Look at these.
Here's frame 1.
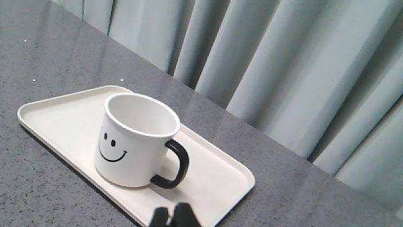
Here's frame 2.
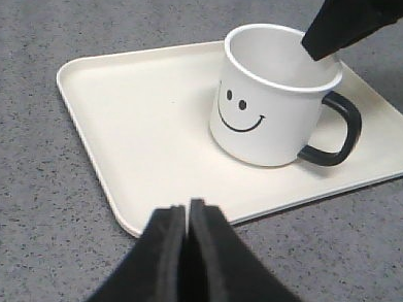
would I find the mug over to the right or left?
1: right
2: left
1
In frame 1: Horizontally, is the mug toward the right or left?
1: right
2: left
2
